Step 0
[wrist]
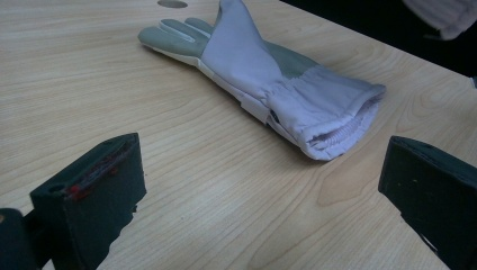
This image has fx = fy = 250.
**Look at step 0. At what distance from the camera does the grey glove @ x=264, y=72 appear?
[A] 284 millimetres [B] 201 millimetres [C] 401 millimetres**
[B] 201 millimetres

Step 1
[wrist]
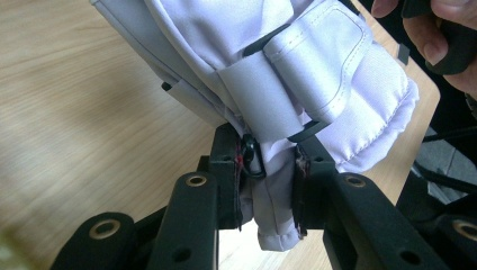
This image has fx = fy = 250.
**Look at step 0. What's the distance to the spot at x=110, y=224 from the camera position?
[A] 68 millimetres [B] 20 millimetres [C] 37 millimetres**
[A] 68 millimetres

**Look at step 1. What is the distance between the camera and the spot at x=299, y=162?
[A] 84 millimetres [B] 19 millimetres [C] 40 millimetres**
[A] 84 millimetres

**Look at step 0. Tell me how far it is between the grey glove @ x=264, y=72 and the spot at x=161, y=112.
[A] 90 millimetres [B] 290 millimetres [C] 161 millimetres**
[A] 90 millimetres

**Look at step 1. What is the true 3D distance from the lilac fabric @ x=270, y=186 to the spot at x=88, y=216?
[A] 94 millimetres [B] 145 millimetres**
[B] 145 millimetres

